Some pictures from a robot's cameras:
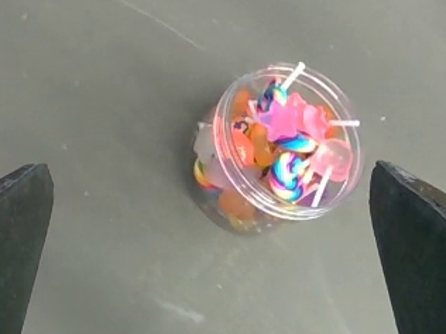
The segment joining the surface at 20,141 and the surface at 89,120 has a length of 3.9cm.
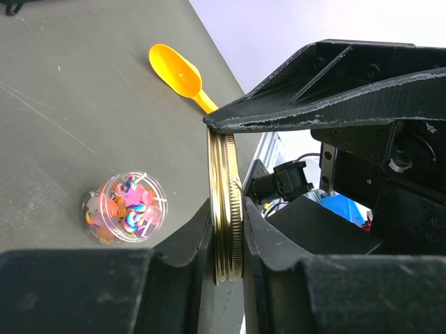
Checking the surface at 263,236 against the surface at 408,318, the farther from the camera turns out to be the surface at 263,236.
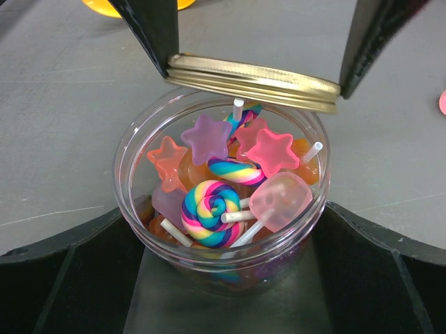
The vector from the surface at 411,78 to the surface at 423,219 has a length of 11.6cm.
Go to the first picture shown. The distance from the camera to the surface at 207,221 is 31.7cm.
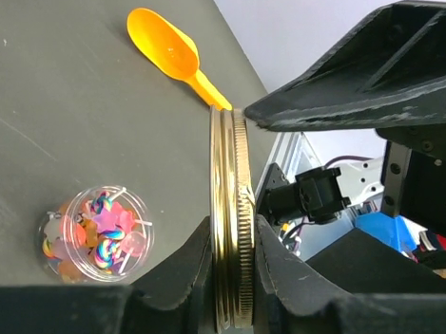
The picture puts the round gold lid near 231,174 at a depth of 10.6cm.
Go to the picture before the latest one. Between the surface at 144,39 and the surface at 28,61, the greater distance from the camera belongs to the surface at 28,61.
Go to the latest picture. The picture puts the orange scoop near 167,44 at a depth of 51.5cm.
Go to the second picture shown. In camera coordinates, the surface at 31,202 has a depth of 28.1cm.
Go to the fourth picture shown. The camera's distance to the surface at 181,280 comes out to 7.8cm.
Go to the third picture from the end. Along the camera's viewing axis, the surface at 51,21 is 36.3cm out.
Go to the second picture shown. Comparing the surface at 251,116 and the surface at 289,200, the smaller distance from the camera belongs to the surface at 251,116.
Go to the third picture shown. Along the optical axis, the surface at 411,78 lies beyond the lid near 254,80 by 10.0cm.
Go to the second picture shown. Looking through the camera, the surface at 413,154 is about 14.7cm away.
